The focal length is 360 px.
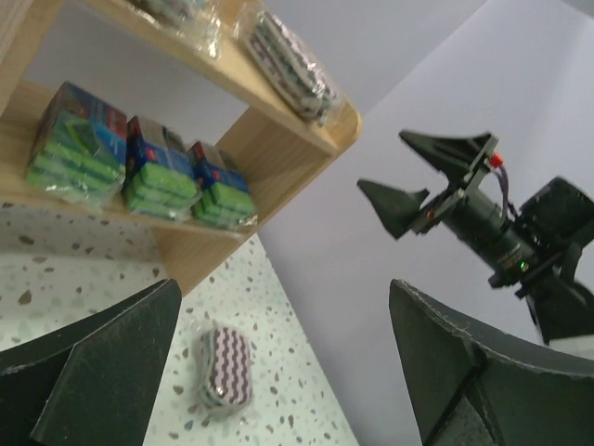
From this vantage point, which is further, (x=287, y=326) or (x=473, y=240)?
(x=287, y=326)

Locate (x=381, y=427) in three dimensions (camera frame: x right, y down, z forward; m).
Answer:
(0.185, 0.472, 0.840)

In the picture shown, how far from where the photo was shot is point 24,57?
0.845 feet

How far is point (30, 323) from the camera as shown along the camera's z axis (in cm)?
48.2

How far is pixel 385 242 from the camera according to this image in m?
0.90

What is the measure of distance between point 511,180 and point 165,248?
738 mm

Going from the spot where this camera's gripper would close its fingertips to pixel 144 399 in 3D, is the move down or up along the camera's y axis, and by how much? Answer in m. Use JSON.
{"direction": "down", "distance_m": 0.031}

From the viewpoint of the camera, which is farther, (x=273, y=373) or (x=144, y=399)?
(x=273, y=373)

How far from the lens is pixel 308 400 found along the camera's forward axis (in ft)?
2.62

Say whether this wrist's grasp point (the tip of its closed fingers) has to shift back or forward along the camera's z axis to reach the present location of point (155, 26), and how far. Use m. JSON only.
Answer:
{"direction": "forward", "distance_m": 0.131}

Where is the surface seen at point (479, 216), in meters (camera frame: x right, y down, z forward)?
(0.191, -0.011, 0.389)

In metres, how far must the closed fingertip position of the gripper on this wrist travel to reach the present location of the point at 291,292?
0.90

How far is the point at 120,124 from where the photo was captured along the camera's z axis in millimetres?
430

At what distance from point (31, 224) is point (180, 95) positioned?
0.34 metres

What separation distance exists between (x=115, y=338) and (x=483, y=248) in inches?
15.72

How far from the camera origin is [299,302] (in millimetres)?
1011

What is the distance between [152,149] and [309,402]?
0.63m

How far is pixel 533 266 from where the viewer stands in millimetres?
389

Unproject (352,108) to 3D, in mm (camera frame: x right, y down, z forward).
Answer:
(73, -174, 533)

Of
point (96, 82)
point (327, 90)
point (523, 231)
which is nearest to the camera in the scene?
point (523, 231)

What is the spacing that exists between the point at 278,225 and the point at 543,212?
0.78m

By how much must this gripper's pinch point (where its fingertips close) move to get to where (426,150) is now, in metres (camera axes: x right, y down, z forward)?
(0.132, -0.100, 0.213)

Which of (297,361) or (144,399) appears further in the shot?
(297,361)

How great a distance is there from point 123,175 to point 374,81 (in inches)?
28.19

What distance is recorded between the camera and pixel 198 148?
1.826 feet

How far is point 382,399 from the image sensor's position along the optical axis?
2.779 feet

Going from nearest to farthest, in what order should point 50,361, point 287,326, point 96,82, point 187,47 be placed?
point 50,361 → point 187,47 → point 96,82 → point 287,326
